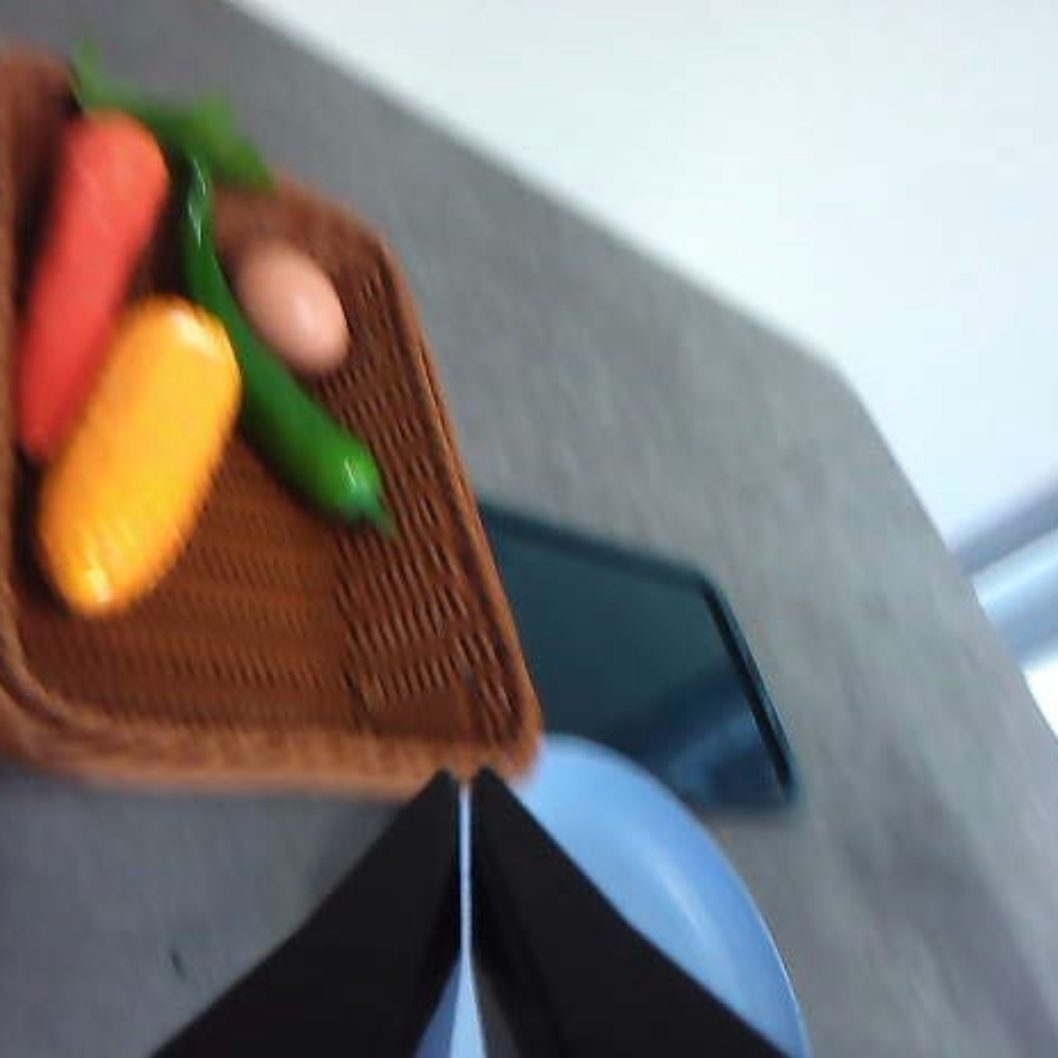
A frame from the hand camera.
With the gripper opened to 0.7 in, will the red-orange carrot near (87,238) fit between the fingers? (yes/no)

no

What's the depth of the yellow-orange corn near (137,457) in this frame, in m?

0.322

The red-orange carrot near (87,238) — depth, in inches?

14.4

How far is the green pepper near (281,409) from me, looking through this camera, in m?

0.417

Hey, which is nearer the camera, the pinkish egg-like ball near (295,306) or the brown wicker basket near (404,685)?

brown wicker basket

